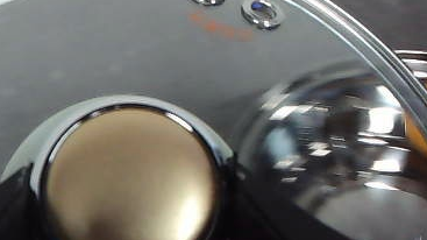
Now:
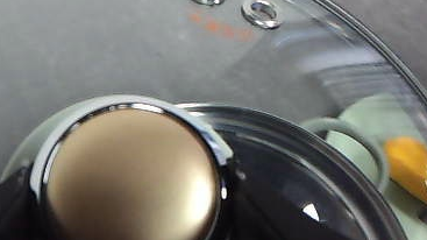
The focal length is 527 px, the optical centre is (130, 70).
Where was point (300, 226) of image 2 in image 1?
on the gripper
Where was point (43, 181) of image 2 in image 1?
moved
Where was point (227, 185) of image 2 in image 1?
on the gripper
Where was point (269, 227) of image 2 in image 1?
on the gripper
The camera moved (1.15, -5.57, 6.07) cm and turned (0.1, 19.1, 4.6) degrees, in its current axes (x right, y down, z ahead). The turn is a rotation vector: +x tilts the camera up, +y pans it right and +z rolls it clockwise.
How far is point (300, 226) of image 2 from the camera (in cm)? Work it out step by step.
Same point in image 1: it moves with the camera, so can't triangulate
Depth by eye: about 9.5 cm
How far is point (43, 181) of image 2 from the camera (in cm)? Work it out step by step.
Same point in image 1: it moved, so can't triangulate
Depth by eye: about 11.2 cm
